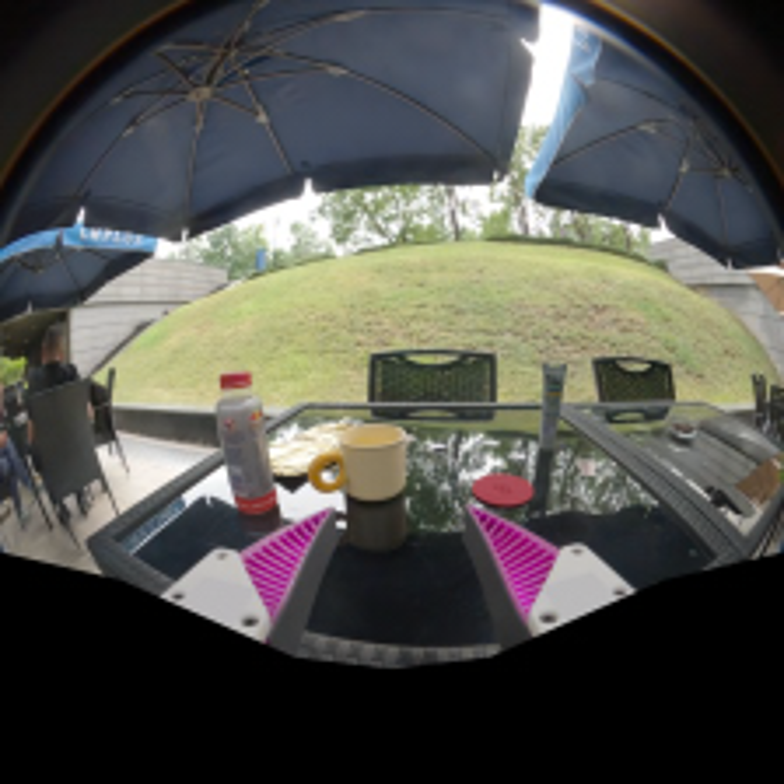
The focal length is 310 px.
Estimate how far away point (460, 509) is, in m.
0.360
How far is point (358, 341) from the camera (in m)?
3.743
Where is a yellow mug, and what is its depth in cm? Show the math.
Location: (372, 460)
Endpoints: (313, 462), (404, 462)
Span in the image = 404 - 313 = 91 px
Actual span ≈ 11.3 cm
Distance = focal length × actual span / span in the image = 310 × 11.3 / 91 = 38.5 cm
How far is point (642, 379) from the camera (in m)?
0.931
